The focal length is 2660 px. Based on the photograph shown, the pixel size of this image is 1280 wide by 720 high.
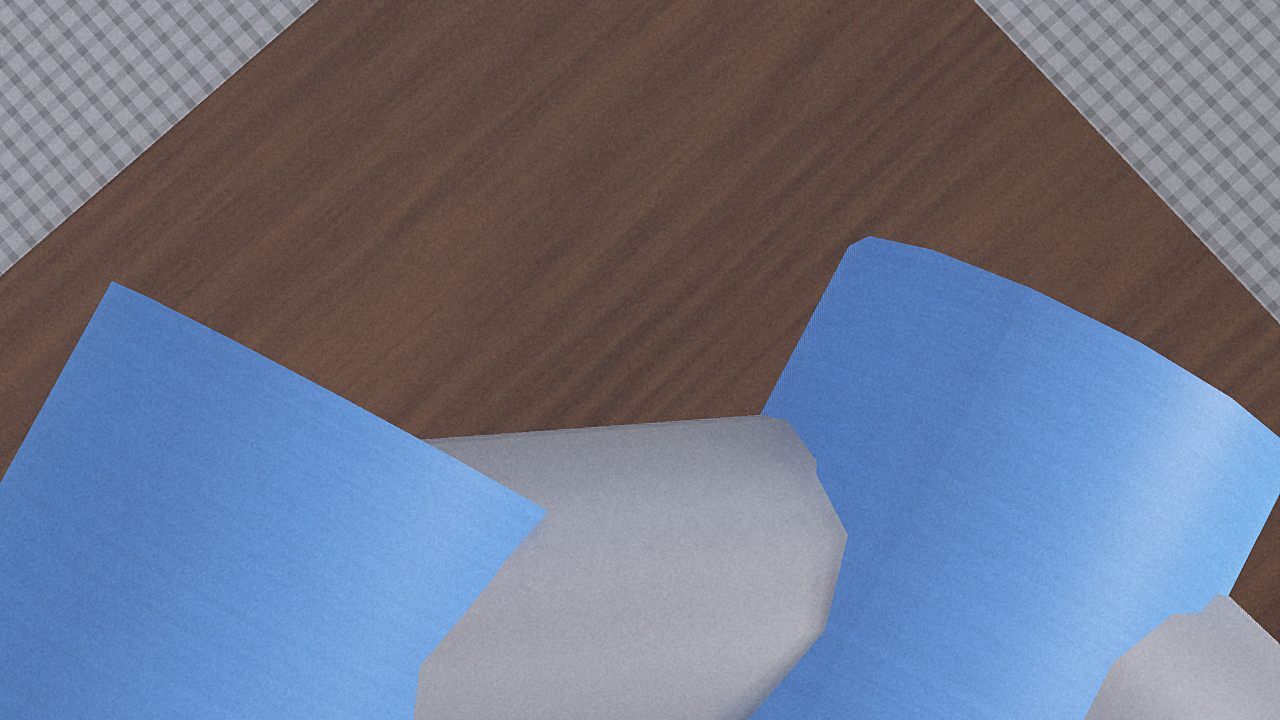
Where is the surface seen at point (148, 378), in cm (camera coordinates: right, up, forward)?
(-9.0, -0.3, 48.8)

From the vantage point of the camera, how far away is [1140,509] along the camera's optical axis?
0.512 metres

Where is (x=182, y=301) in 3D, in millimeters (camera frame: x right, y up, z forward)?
(-163, 21, 949)

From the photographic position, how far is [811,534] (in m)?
0.513

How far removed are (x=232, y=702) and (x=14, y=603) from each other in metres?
0.046

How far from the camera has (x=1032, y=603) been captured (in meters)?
0.506

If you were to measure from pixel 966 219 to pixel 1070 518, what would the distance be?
16.95 inches

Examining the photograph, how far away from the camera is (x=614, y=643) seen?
19.73 inches

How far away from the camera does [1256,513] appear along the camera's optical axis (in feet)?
1.763

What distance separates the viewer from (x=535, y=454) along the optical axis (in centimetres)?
52.2

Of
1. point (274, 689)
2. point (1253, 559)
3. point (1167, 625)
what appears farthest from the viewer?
point (1253, 559)

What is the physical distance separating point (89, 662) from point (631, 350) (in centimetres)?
47.1

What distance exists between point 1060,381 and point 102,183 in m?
1.154

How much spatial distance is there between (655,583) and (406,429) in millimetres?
439

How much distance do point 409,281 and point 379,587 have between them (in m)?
0.467

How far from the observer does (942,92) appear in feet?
3.075

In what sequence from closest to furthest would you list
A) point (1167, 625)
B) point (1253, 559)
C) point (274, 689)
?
point (274, 689), point (1167, 625), point (1253, 559)

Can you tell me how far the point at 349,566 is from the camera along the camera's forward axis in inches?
18.93

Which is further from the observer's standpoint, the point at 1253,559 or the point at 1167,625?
the point at 1253,559

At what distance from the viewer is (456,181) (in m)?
0.947

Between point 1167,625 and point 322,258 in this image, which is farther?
point 322,258

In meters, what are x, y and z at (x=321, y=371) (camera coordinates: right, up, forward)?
(-0.113, -0.004, 0.941)

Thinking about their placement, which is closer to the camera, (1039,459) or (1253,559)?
(1039,459)
